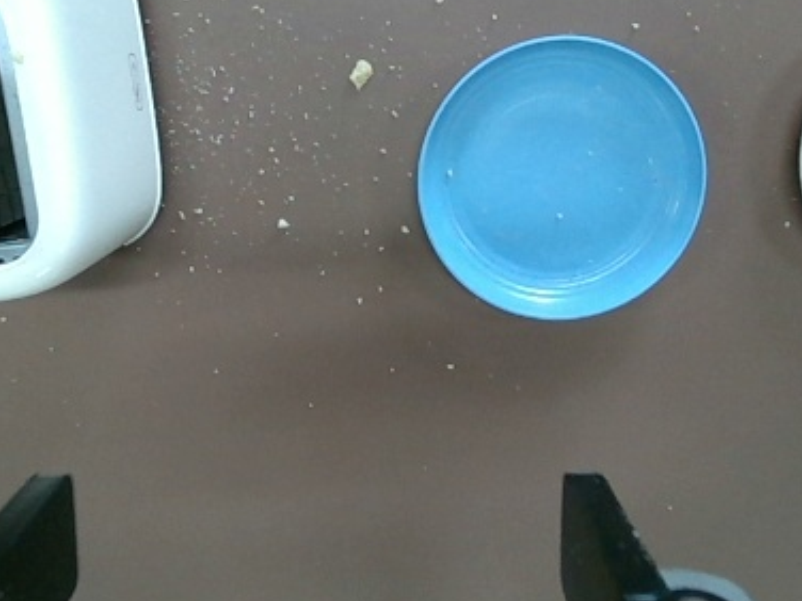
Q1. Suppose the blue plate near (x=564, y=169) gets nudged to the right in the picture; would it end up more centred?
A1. no

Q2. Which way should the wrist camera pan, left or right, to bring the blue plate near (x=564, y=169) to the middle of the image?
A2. right

